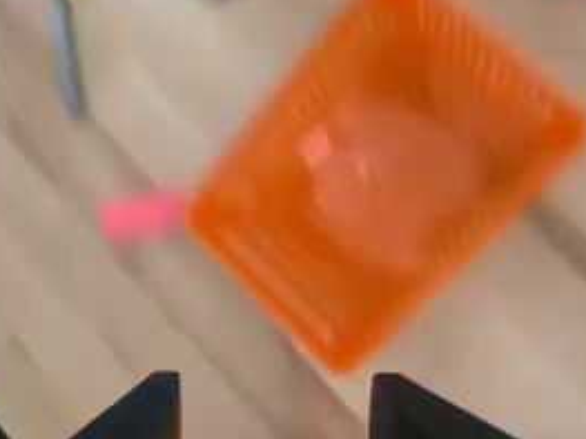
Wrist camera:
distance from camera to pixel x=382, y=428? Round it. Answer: 0.10 m
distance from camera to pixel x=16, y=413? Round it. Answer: 0.46 m
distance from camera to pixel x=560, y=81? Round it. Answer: 0.36 m
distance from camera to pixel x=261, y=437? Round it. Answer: 0.41 m
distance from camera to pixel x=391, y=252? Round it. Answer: 0.38 m
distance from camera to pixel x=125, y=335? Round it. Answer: 0.43 m
